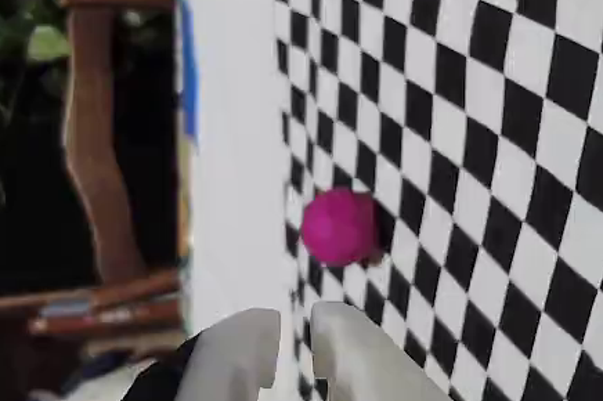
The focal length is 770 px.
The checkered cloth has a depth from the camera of 24 cm.
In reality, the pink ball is 3 cm wide.
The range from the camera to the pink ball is 31 cm.
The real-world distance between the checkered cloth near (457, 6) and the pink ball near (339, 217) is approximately 10 cm.
